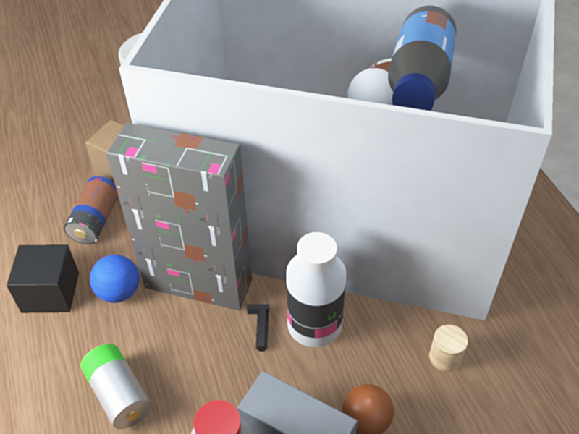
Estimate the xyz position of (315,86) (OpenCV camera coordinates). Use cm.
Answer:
(2.7, -13.4, 73.0)

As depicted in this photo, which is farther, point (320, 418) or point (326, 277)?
point (326, 277)

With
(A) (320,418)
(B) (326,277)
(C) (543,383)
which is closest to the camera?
(A) (320,418)

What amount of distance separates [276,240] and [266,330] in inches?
3.09

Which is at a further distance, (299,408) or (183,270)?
(183,270)

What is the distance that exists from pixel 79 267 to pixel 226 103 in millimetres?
256

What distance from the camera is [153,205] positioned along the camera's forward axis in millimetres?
554

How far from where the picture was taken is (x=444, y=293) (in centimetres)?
61.2

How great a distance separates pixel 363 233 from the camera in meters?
0.580

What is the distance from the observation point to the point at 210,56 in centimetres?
68.9

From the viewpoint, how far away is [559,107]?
1.792m

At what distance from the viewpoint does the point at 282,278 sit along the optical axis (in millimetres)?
656

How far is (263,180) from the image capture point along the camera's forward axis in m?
0.562

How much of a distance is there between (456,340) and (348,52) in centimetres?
29.2

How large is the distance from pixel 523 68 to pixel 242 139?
27.9 centimetres

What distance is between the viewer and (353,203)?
21.89 inches

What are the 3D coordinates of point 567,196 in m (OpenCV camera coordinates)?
(0.620, -0.046, 1.596)
